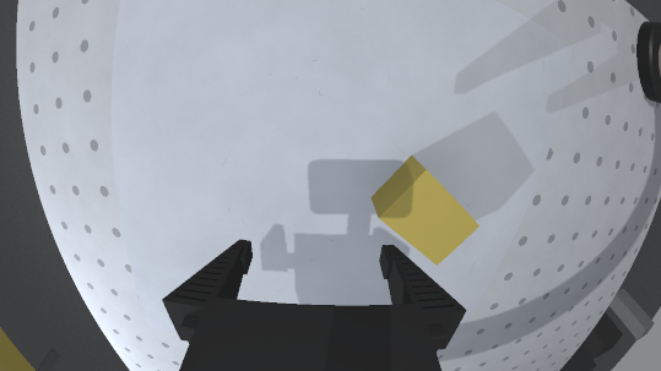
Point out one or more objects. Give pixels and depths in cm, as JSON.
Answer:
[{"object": "block", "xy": [423, 211], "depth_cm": 16.5}]

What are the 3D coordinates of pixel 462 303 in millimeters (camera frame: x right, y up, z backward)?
(130, -113, -239)

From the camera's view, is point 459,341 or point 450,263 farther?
point 459,341

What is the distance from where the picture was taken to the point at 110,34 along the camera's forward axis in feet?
0.460

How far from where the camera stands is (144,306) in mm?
237

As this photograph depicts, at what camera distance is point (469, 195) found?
19.5 cm

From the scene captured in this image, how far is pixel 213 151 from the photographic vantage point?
17.8 cm

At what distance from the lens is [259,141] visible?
0.176 meters

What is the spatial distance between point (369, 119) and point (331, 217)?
0.238 ft

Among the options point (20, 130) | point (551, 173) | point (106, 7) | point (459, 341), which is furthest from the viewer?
point (20, 130)

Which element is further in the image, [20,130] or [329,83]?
[20,130]

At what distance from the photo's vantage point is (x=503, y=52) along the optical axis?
15.5 cm

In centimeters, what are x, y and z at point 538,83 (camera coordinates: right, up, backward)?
(15.6, 7.6, -16.3)

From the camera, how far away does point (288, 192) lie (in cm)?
19.1

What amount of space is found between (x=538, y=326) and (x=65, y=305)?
2.271 meters

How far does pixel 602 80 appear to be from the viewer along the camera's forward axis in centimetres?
15.8

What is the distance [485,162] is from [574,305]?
29.9cm

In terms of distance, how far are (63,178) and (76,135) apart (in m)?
0.053
